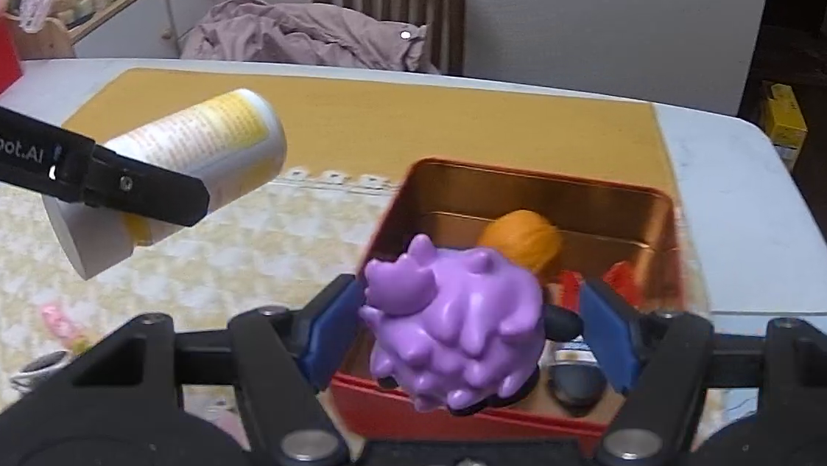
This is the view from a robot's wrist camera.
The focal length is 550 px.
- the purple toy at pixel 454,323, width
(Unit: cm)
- 4.2 cm
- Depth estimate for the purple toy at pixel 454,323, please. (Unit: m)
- 0.122 m
